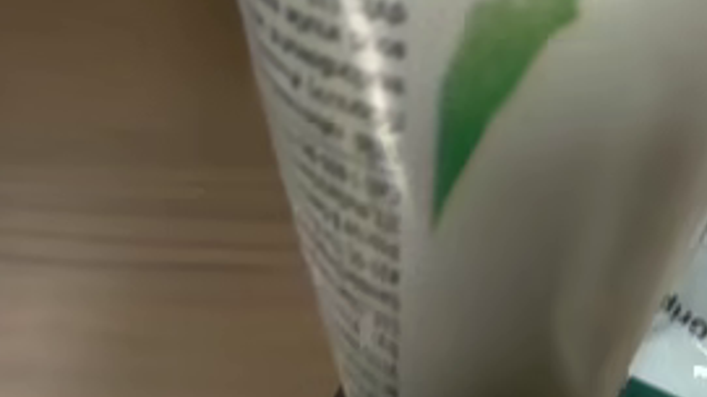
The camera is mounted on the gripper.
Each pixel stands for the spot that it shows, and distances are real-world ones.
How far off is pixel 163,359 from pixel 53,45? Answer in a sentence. Taking depth into account, pixel 53,45 and pixel 163,359 are 11.6 cm apart.
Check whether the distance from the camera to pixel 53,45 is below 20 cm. nope
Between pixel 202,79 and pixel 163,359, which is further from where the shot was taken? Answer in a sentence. Looking at pixel 163,359 and pixel 202,79, the one further back is pixel 163,359.
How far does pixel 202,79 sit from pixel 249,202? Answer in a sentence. In the real scene, pixel 249,202 and pixel 202,79 are separated by 4.2 cm, point to point.
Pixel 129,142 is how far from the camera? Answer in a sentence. From the look of it, pixel 129,142 is 28.5 cm from the camera.
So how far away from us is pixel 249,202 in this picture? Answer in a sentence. Pixel 249,202 appears at a camera distance of 28.0 cm.
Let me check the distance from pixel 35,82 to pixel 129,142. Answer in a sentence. The estimated distance from pixel 129,142 to pixel 35,82 is 3.7 cm.
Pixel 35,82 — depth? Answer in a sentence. The picture puts pixel 35,82 at a depth of 28.7 cm.
